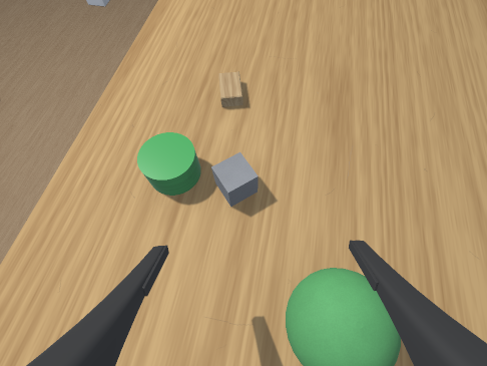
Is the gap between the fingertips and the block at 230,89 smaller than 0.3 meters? yes
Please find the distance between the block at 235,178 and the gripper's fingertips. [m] around 0.089 meters
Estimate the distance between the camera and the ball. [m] around 0.128 meters
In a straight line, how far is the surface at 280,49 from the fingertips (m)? around 0.286 meters
